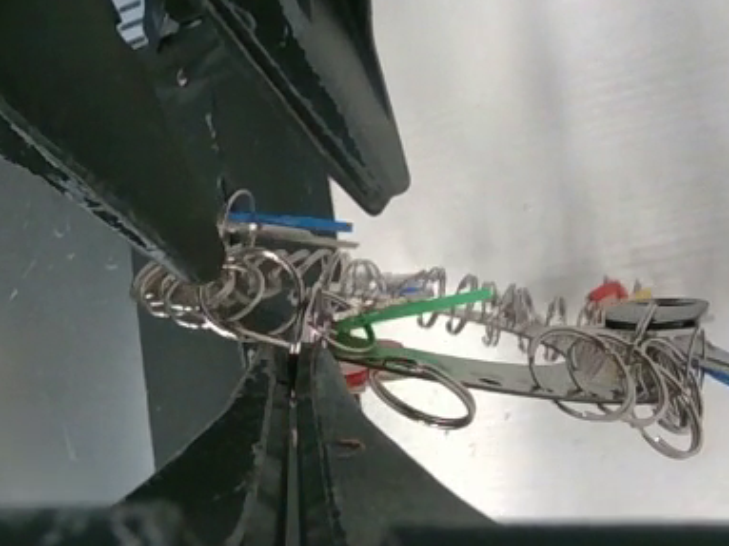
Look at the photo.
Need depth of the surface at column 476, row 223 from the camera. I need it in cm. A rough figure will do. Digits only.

38

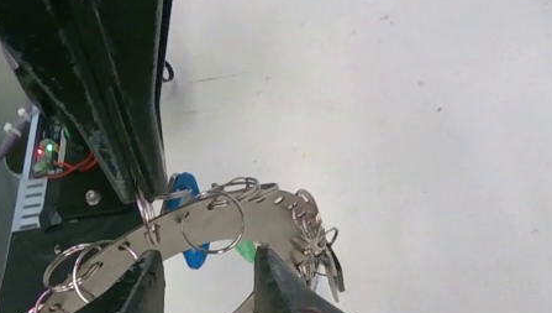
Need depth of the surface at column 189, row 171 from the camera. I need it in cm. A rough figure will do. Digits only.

48

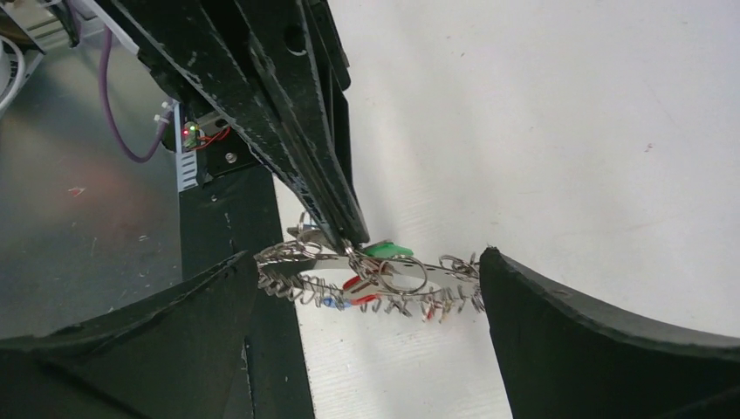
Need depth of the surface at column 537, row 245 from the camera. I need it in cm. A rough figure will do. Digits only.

38

